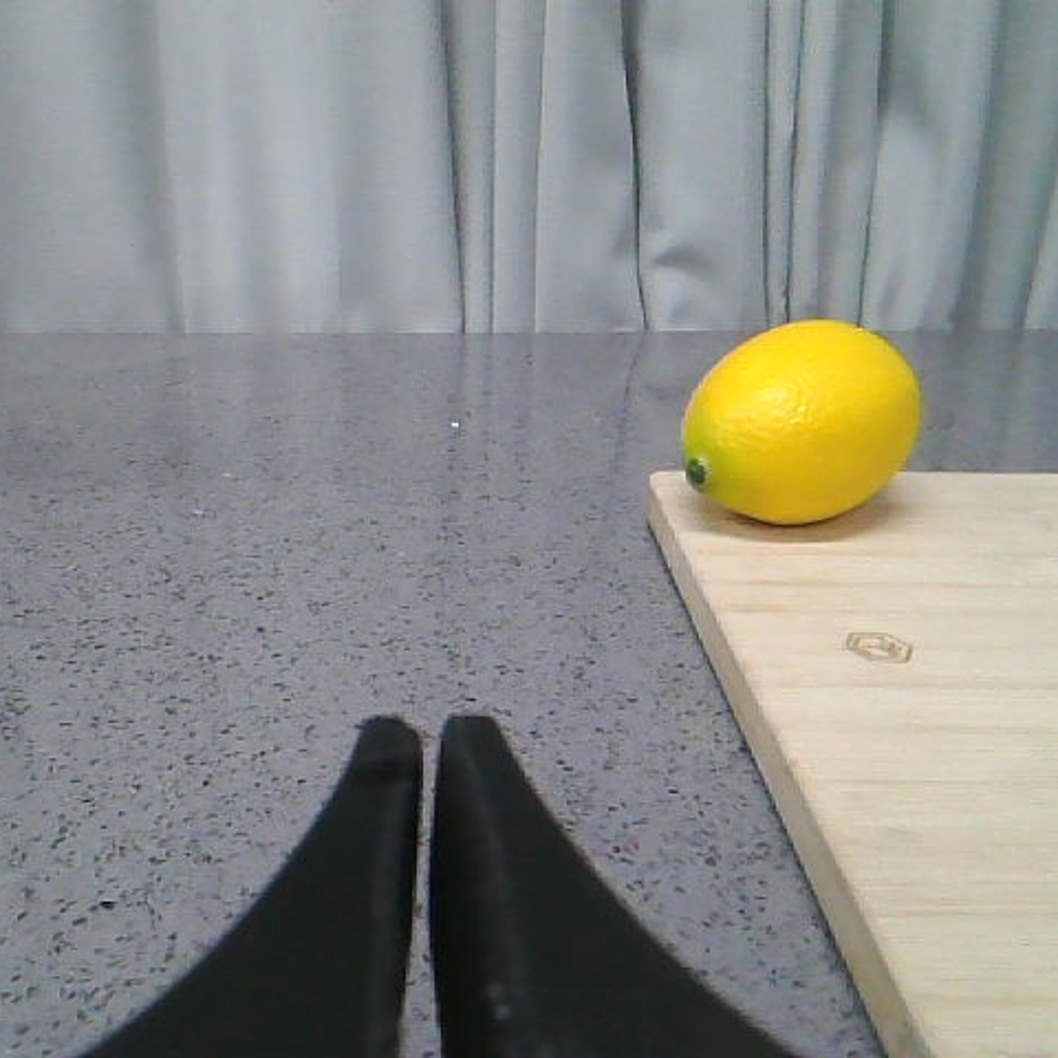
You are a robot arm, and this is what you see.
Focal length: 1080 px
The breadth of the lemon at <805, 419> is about 7.6cm.
